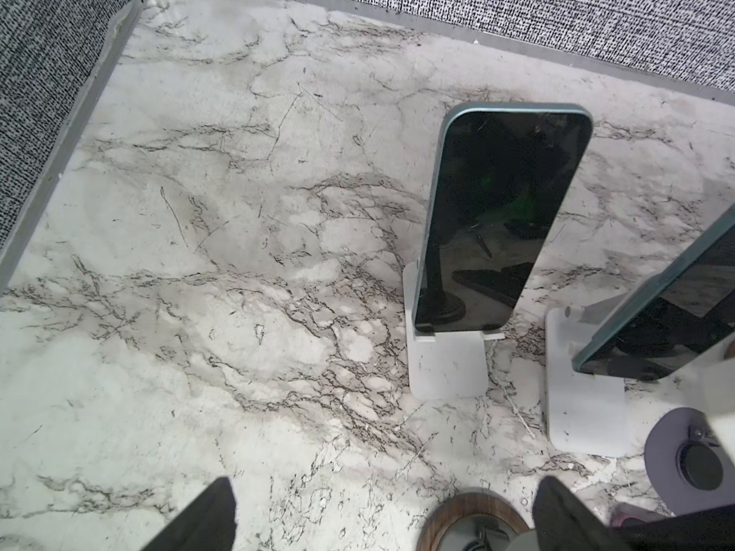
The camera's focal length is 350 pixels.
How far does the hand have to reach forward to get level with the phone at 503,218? Measured along the approach axis, the fingertips are short of the phone at 503,218 by 12.5 cm.
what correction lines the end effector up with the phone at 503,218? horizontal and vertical To face the phone at 503,218 head-on, the hand should translate 6.7 cm right and 3.6 cm up.
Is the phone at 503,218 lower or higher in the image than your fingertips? In the image, the phone at 503,218 appears higher than the fingertips.
